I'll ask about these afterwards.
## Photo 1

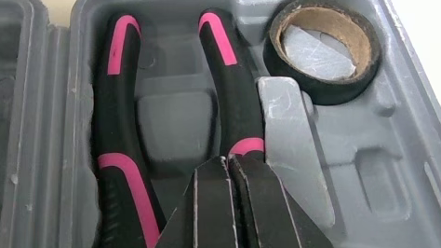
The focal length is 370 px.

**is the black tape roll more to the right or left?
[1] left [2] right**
2

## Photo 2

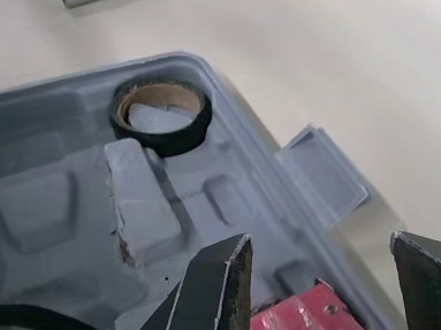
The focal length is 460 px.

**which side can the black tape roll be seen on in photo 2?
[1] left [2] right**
1

